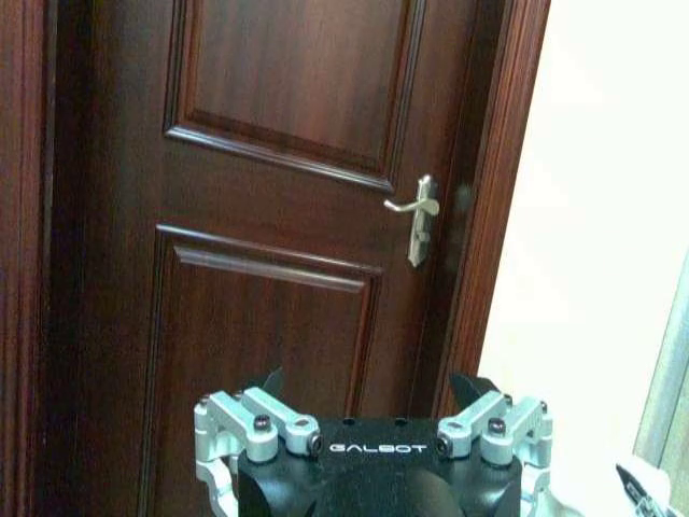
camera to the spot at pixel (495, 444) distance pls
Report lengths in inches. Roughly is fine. 5 in
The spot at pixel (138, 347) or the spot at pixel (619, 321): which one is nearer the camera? the spot at pixel (138, 347)
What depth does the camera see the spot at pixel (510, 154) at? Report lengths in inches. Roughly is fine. 26 in
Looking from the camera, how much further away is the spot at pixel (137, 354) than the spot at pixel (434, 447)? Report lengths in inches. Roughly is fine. 22 in
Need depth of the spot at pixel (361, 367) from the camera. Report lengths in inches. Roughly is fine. 32 in
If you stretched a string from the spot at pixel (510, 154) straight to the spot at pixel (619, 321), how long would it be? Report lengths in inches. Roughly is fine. 17 in
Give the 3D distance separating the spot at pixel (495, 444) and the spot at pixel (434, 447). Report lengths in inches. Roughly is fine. 1 in
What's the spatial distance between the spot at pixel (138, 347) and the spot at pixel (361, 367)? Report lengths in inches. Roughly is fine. 18 in
